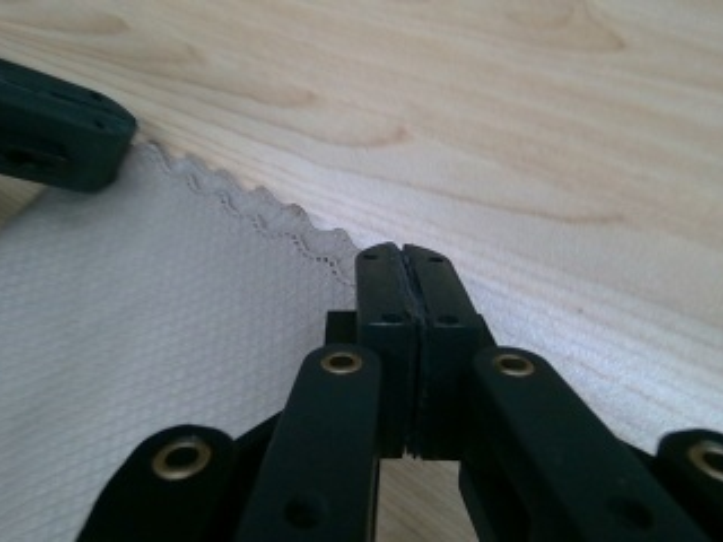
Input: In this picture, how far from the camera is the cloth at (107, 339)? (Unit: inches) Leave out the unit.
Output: 5.0
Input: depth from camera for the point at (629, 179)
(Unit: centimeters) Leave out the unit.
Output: 13.6
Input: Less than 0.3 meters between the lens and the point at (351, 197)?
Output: yes
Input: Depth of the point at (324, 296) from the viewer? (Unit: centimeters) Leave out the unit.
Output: 11.0
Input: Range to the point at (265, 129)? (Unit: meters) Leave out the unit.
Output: 0.154
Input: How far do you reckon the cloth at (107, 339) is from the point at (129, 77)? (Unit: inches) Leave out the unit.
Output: 3.8
